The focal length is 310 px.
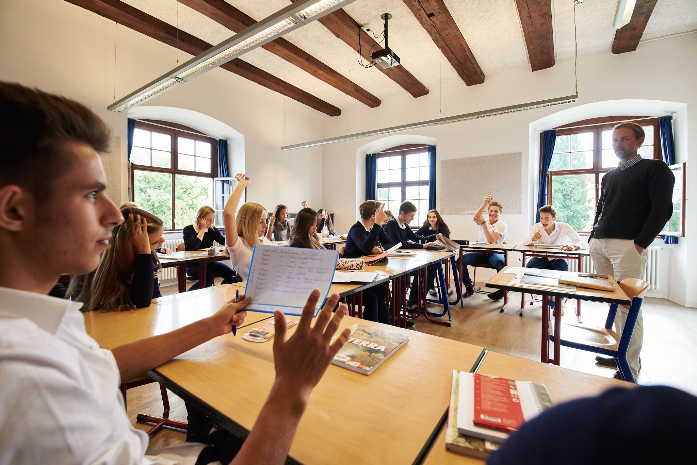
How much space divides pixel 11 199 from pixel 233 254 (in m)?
2.37

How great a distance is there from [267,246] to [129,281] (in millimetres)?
979

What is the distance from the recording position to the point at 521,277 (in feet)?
7.57

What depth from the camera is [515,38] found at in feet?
15.9

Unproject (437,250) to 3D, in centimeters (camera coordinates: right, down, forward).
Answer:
(117, 24, 412)

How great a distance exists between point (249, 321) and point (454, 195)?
582 cm

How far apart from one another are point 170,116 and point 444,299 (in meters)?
5.79

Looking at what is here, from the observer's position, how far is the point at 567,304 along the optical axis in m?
4.54

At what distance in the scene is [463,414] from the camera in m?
0.70

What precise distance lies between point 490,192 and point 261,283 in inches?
227

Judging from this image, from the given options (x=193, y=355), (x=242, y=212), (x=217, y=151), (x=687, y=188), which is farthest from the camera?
(x=217, y=151)

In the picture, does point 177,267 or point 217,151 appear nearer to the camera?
point 177,267

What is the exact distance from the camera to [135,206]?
2.04m

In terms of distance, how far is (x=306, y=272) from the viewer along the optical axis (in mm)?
987

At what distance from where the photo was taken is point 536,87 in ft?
18.4

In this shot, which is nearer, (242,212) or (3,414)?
(3,414)

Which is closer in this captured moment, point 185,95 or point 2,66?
point 2,66

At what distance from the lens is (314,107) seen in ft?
25.2

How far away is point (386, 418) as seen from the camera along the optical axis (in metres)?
0.73

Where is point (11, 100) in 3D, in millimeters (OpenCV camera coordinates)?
(-472, -185, 439)

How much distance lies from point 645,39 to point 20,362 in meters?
7.27

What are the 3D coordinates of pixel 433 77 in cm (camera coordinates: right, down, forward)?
(165, -304, 612)

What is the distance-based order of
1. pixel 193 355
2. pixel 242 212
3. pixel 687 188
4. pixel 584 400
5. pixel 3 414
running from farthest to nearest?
pixel 687 188 > pixel 242 212 > pixel 193 355 > pixel 3 414 > pixel 584 400
